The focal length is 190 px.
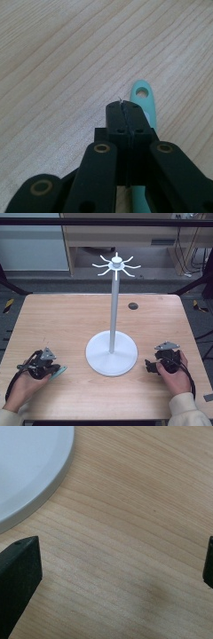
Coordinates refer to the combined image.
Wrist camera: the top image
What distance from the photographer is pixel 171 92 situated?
123 millimetres

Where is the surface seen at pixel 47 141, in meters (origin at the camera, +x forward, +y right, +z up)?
(0.115, -0.036, -0.021)

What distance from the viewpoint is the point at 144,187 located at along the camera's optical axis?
0.085 metres

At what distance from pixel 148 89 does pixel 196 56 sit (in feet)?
0.137

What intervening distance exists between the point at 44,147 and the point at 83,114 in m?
0.030

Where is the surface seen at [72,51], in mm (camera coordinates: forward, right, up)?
(134, -24, 38)

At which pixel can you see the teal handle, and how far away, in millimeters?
(145, 100), 120 millimeters

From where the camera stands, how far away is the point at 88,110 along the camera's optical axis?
0.121 m

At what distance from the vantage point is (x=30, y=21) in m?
0.143

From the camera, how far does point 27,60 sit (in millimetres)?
133

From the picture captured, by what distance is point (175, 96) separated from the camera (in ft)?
0.400

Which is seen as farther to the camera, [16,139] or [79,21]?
[79,21]

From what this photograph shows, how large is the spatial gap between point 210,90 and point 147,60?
45mm

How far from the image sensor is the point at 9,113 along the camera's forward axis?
121 mm

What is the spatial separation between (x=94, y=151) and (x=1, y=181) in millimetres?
74

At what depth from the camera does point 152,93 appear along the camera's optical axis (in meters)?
0.122
